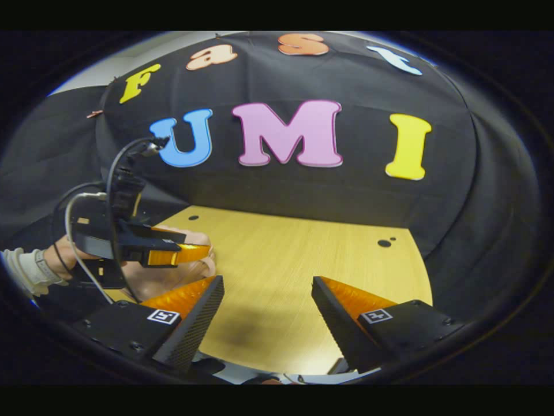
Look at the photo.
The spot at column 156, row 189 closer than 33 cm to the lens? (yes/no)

No.

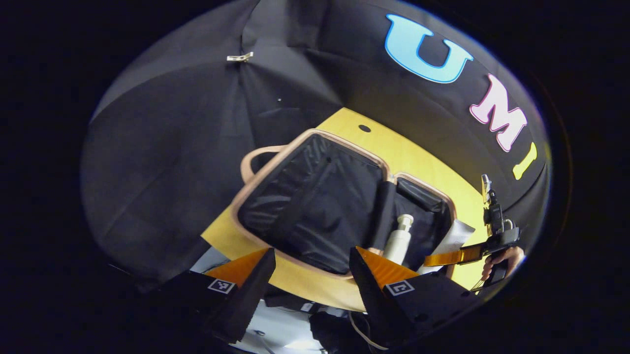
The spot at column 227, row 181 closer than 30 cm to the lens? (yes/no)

No.

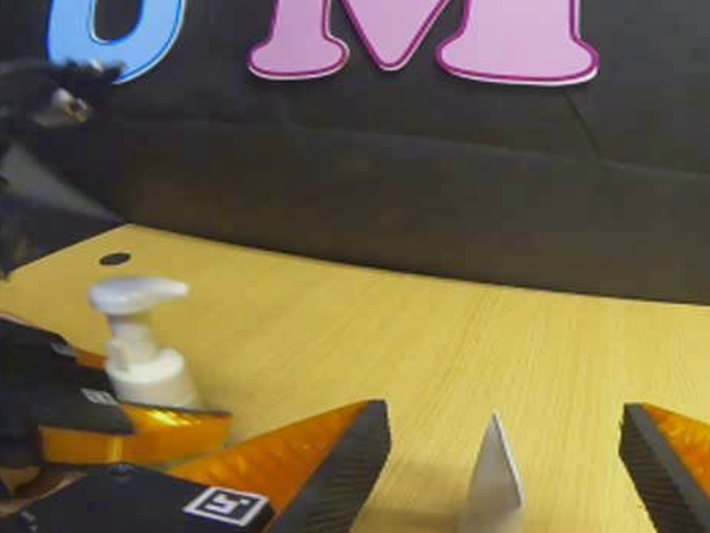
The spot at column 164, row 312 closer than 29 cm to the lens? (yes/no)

No.

